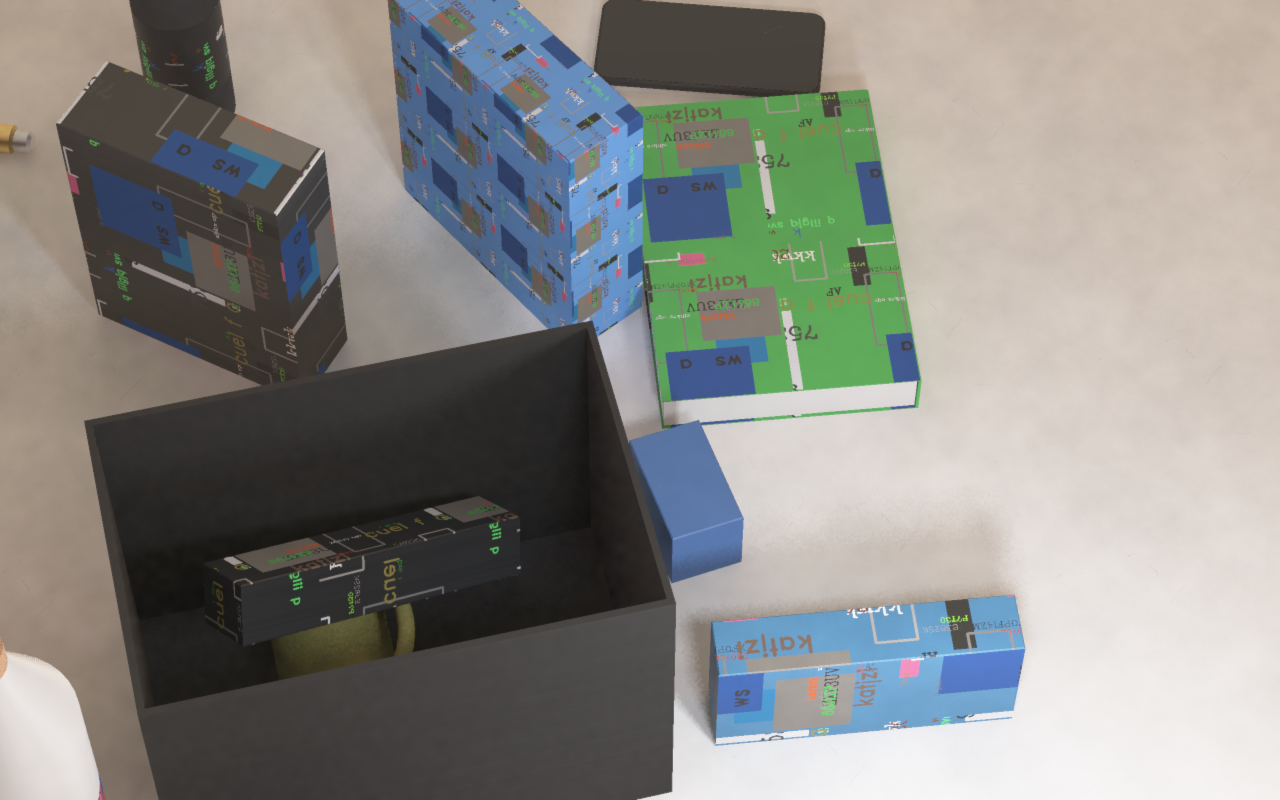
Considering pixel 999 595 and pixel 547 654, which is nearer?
pixel 547 654

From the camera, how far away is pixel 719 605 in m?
2.07

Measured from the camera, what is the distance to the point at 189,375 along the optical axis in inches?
85.57

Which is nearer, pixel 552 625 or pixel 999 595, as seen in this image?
pixel 552 625

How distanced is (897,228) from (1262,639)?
39.0 centimetres

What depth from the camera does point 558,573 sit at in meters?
2.08

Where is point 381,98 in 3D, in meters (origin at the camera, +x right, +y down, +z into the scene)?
(-0.182, -0.212, 2.310)

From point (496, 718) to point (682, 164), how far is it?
1.679 ft

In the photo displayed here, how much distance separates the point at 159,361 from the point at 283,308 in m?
0.14

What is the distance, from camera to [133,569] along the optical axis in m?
2.01

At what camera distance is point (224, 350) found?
2.16 m

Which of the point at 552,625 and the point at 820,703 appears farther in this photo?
the point at 820,703

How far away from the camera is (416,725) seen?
1856 mm

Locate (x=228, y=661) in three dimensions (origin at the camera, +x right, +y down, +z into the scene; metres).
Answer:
(-0.256, 0.163, 2.045)

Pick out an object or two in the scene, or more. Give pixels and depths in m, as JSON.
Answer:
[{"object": "plug", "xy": [15, 139], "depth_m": 2.267}]

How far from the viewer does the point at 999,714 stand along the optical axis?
2020 mm

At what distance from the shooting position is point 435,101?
2132 millimetres

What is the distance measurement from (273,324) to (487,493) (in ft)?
0.60
